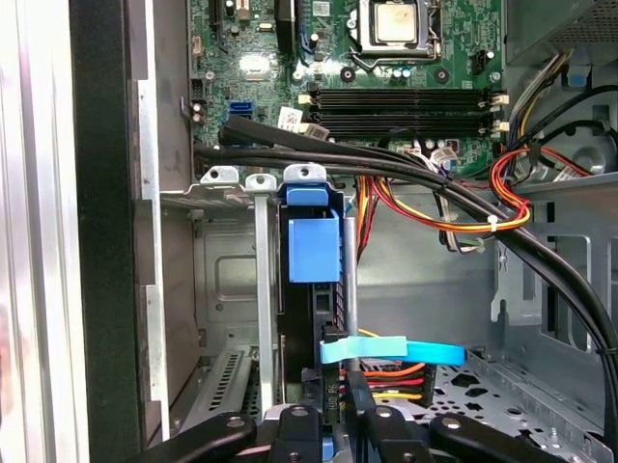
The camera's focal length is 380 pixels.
depth of the point at (x=48, y=231): 30 cm.
farther target (the point at (x=312, y=258), the point at (x=533, y=335)): The point at (x=533, y=335).
the point at (x=366, y=206) distance to camera: 24 cm.
depth gap the point at (x=347, y=138) vs the point at (x=380, y=153): 6 cm.
the point at (x=277, y=21) distance to camera: 23 cm.
